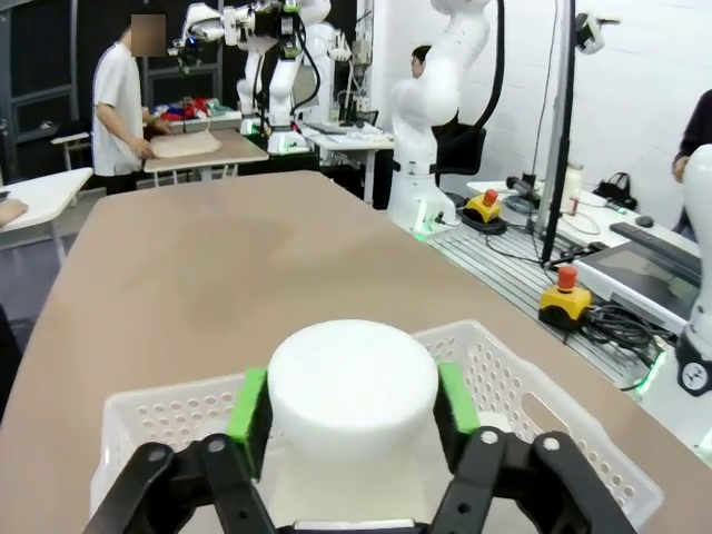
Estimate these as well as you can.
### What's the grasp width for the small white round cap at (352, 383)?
5 centimeters

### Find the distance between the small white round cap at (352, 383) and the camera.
11 centimeters

